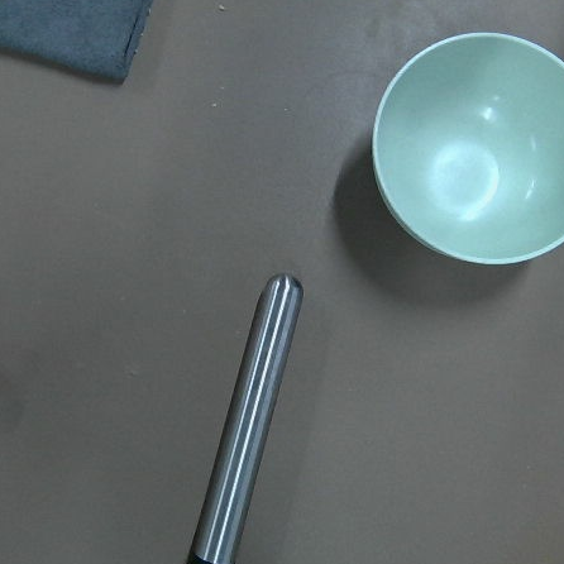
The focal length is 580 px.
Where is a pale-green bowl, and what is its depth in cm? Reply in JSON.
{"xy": [490, 137], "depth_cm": 37.3}
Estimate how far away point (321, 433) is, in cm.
36.5
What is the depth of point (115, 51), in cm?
37.2
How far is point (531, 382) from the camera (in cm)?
37.2
